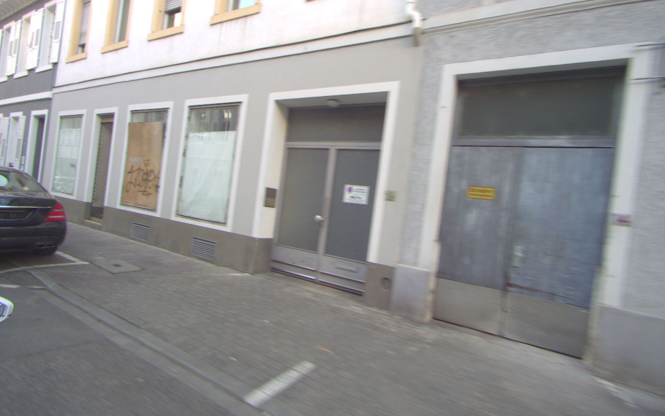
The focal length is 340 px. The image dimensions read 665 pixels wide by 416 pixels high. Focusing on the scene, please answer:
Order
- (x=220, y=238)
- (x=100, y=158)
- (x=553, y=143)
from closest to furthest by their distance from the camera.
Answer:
1. (x=553, y=143)
2. (x=220, y=238)
3. (x=100, y=158)

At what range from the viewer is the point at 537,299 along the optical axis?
14.0ft

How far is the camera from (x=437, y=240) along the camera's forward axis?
4.88 meters

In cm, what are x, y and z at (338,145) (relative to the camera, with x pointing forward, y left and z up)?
(608, -9, 123)

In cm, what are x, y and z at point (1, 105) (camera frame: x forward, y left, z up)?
(1435, 1395, 449)

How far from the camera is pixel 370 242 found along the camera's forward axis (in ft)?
18.8

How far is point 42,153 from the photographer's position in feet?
39.5

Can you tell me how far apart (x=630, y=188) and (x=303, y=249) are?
4.83 meters

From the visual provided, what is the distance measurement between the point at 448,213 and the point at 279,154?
3435 millimetres

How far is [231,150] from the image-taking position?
274 inches

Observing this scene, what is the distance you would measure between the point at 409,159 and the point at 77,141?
35.6 ft

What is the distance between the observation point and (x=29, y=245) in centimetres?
517

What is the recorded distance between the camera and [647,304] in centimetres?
357

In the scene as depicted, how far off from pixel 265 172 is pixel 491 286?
4218mm

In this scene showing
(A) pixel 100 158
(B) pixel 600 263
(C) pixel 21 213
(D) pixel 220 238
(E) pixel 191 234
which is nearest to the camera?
(B) pixel 600 263

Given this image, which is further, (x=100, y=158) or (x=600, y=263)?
(x=100, y=158)

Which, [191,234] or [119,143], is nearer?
[191,234]

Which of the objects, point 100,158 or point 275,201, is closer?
point 275,201

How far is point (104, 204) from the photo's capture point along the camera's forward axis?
10375 millimetres

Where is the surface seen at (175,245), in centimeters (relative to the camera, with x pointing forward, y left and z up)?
(768, 356, -61)

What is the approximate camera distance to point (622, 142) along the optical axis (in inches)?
151

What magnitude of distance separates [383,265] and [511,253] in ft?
5.60

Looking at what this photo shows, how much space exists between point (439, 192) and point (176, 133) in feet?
20.2
